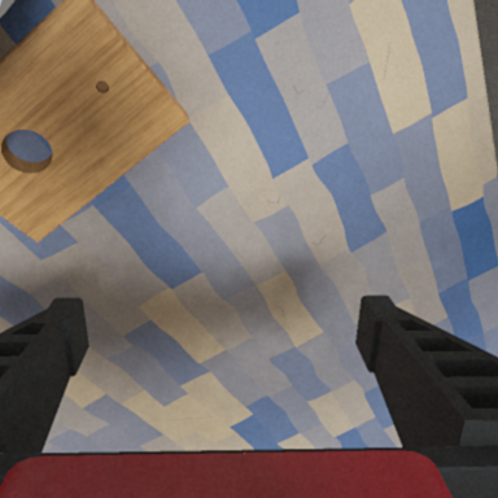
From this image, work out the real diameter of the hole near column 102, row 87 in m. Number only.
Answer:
0.004
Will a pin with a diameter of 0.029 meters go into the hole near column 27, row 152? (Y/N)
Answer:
N.
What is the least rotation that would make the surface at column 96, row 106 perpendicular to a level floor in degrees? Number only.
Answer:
90
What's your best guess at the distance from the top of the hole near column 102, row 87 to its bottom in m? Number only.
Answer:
0.004
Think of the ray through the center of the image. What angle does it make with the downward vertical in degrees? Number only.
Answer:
39
